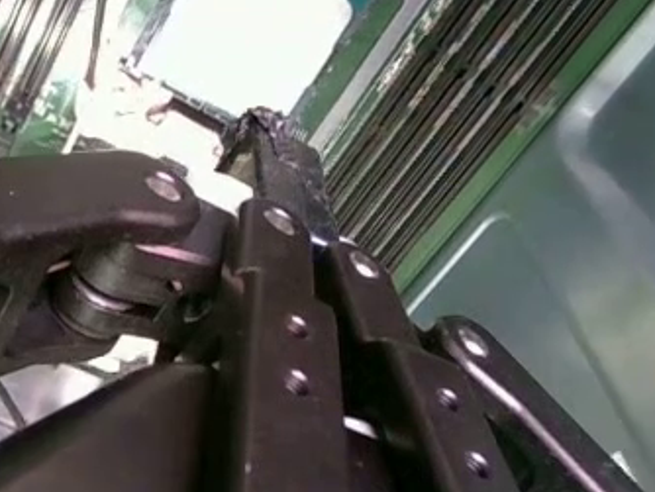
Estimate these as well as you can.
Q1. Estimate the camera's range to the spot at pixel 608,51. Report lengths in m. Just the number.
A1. 0.233

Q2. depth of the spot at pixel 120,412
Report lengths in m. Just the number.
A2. 0.078

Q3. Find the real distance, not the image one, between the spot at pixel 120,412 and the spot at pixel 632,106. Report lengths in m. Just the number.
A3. 0.184

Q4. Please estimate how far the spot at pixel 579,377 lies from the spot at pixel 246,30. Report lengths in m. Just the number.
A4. 0.121

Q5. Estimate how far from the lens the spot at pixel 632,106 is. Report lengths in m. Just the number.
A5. 0.221

